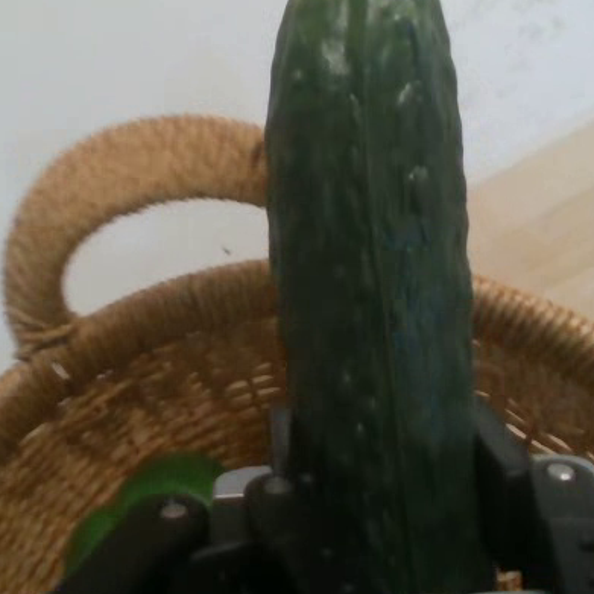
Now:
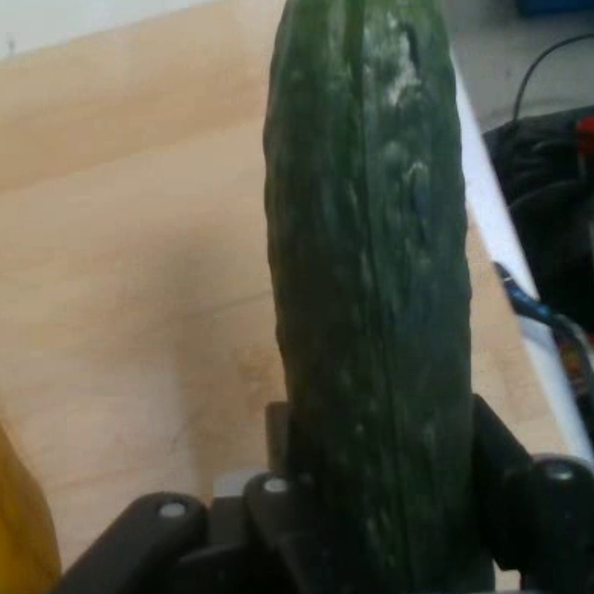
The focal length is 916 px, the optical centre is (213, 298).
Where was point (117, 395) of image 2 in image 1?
out of view
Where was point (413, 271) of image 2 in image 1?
moved
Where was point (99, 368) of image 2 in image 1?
out of view
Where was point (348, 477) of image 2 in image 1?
moved
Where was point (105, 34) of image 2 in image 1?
out of view
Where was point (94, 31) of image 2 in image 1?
out of view
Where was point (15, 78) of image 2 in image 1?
out of view
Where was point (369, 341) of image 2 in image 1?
moved
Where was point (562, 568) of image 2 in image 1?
on the gripper
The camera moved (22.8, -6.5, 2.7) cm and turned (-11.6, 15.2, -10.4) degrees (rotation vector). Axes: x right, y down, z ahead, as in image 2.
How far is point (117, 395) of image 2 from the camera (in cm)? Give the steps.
Match in image 1: out of view, so can't triangulate
Depth by eye ≈ 29.8 cm
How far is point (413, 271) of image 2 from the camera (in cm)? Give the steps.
Match in image 1: it moved, so can't triangulate
Depth by eye ≈ 14.3 cm
